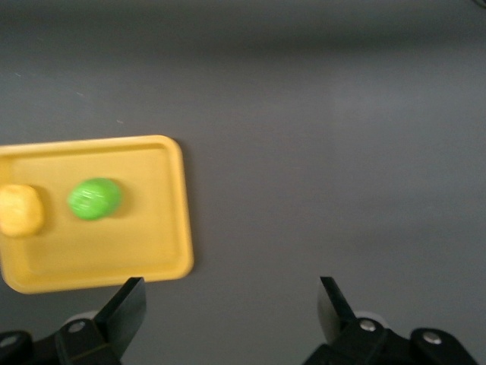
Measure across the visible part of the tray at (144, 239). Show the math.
Actual span ≈ 26.9 cm
Edges: (86, 140), (99, 286)
Apparent span = √((99 - 86)² + (286 - 140)²) = 147 px
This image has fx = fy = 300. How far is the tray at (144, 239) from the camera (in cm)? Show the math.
Depth = focal length × actual span / apparent span = 300 × 26.9 / 147 = 54.9 cm
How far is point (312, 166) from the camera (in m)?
0.564
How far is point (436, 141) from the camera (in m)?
0.576
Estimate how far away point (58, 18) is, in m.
0.495
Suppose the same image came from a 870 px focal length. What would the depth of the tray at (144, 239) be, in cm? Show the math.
Depth = focal length × actual span / apparent span = 870 × 26.9 / 147 = 159.2 cm
